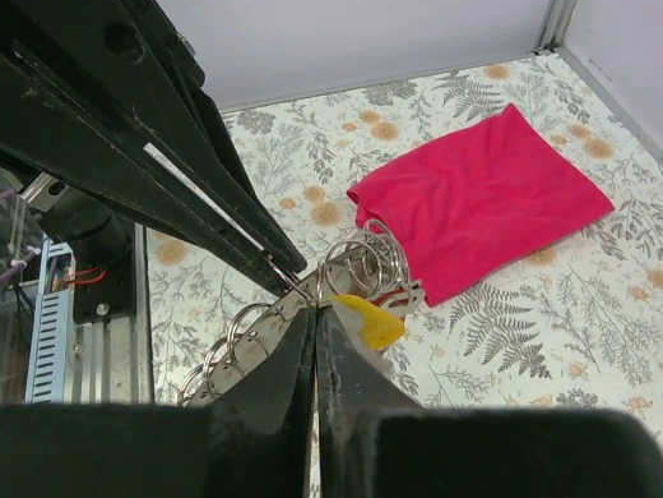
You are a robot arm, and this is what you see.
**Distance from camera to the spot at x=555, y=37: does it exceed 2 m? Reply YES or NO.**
NO

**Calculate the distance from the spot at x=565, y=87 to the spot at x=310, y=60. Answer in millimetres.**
412 mm

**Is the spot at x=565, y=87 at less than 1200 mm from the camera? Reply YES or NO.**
YES

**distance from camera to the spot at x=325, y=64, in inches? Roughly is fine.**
33 in

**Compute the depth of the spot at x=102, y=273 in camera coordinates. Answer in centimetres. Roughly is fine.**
59 cm

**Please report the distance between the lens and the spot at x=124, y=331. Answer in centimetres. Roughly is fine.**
56 cm

